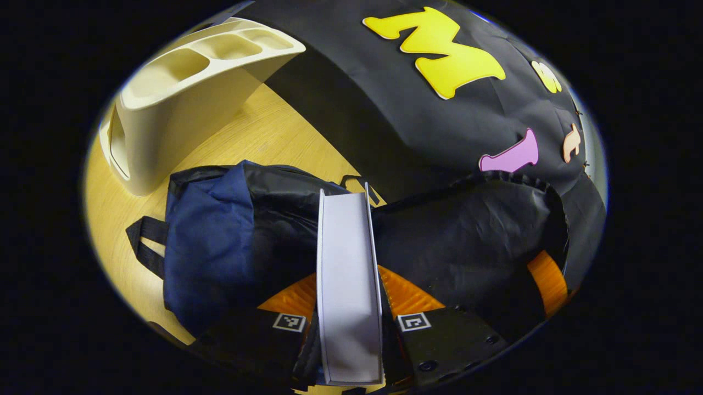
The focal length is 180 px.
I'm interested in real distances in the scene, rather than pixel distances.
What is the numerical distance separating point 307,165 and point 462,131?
0.43m

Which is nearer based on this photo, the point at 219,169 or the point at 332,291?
the point at 332,291

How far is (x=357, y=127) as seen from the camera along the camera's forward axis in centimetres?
42.1

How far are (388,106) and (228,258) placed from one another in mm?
454

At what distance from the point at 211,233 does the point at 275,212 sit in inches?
3.45

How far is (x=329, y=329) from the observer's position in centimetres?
7.5

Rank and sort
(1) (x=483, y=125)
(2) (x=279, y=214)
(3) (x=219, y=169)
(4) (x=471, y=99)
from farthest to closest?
(1) (x=483, y=125), (4) (x=471, y=99), (2) (x=279, y=214), (3) (x=219, y=169)

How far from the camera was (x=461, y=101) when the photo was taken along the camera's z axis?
1.046 feet

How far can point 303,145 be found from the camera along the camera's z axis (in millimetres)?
379

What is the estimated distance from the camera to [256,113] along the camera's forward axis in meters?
0.28

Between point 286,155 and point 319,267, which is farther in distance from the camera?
point 286,155

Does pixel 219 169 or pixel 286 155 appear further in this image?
pixel 286 155

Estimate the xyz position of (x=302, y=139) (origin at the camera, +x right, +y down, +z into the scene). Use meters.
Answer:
(-0.115, -0.167, 0.385)

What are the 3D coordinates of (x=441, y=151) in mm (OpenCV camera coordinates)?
(254, -155, 420)

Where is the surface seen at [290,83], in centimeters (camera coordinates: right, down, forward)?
(-15.2, -33.8, 32.7)

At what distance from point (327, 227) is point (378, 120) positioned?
15.00 inches

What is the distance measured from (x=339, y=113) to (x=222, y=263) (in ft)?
1.41

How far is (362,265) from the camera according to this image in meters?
0.10

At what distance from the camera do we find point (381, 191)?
0.60m

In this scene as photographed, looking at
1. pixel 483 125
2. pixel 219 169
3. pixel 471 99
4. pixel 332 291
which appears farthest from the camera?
pixel 483 125

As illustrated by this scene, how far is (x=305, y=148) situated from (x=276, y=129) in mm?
89

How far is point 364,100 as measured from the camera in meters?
0.36

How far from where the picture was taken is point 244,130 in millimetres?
250
